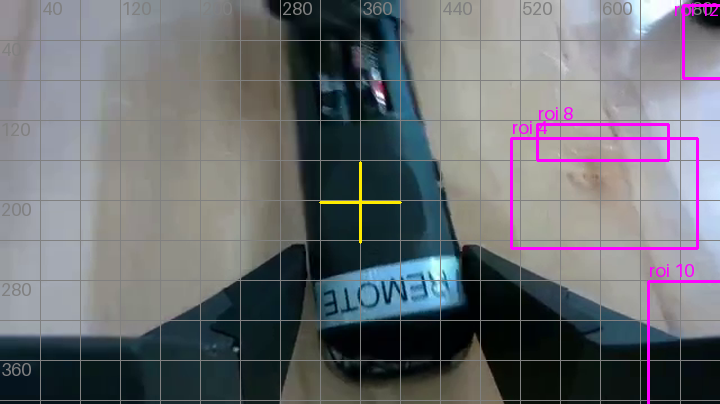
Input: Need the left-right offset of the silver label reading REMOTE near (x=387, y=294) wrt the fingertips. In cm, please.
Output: 0.3 left
